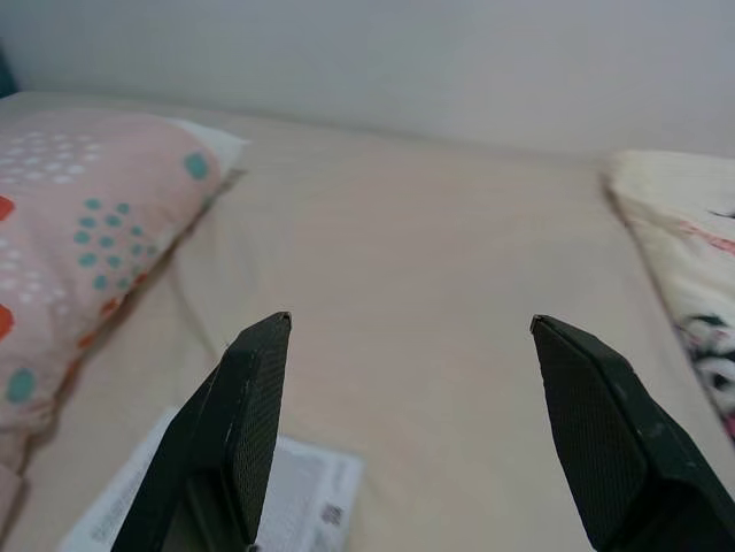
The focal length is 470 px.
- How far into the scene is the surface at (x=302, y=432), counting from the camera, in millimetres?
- About 440 millimetres.
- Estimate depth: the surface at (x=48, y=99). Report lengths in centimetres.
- About 95.2 centimetres.
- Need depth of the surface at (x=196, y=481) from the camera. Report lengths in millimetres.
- About 65 millimetres.
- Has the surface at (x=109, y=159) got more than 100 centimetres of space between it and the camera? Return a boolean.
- False
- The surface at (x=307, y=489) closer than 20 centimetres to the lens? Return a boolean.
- False
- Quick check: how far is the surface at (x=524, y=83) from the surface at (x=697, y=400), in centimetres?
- About 59.7 centimetres.
